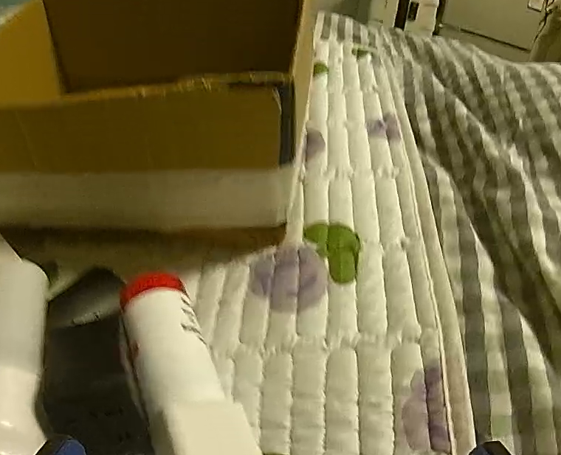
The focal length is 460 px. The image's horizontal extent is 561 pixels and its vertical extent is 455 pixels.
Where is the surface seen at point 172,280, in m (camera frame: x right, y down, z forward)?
(-0.053, 0.025, 0.219)

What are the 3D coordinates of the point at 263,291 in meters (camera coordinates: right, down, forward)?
(-0.009, 0.034, 0.239)

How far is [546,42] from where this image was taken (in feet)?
5.675

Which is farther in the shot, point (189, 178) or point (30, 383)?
point (189, 178)

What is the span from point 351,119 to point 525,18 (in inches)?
65.53

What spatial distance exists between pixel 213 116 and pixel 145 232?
0.306ft

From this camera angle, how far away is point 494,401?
6.44 inches

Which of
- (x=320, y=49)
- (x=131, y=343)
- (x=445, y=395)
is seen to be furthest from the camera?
(x=320, y=49)

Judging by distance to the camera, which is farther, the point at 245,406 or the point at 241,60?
the point at 241,60

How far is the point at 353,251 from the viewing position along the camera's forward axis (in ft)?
0.815

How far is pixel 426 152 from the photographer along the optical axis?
328 mm

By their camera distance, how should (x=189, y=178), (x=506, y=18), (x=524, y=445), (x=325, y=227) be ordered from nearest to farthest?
(x=524, y=445) → (x=189, y=178) → (x=325, y=227) → (x=506, y=18)

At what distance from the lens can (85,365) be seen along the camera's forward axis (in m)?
0.163

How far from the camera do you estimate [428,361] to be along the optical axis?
18.6 cm

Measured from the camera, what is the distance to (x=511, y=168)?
0.254m

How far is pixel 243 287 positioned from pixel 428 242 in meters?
0.104

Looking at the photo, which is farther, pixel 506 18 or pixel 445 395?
pixel 506 18

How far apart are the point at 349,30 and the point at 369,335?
426 millimetres

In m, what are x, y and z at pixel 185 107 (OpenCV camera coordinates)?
(-0.040, -0.052, 0.186)

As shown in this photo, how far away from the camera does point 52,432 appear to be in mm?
151

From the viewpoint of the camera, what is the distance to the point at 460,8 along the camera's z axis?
5.002ft

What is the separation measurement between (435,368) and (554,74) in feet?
0.931

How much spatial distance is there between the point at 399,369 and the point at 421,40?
456mm
